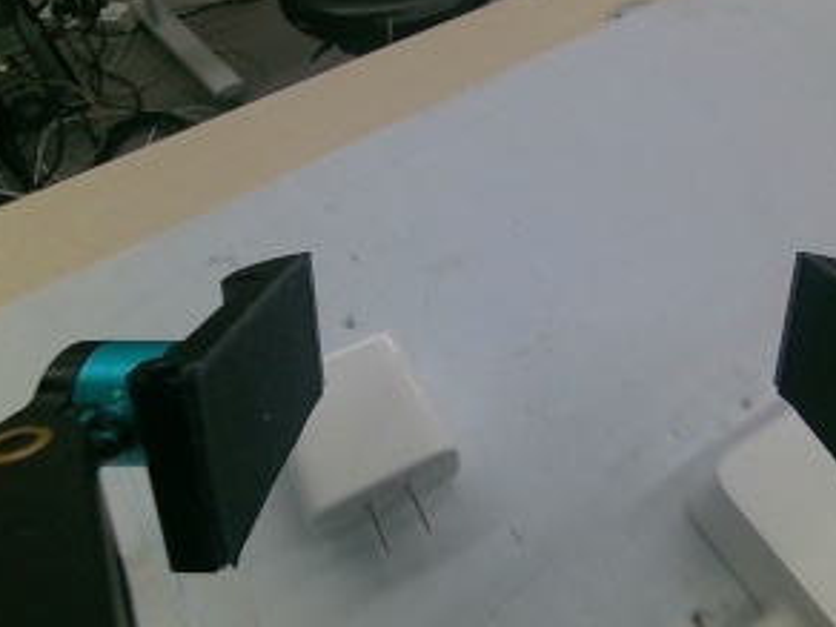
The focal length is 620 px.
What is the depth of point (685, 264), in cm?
25.5
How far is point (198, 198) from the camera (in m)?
0.279
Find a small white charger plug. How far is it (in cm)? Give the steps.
Position in the image: (367, 436)
Edge pixels: (296, 485), (437, 415)
Size in pixels = √((437 - 296)² + (485 - 415)²) = 157 px
Physical size ≈ 4.5 cm
Distance = focal length × physical size / size in pixels = 620 × 4.5 / 157 = 17.8 cm
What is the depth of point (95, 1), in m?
1.702
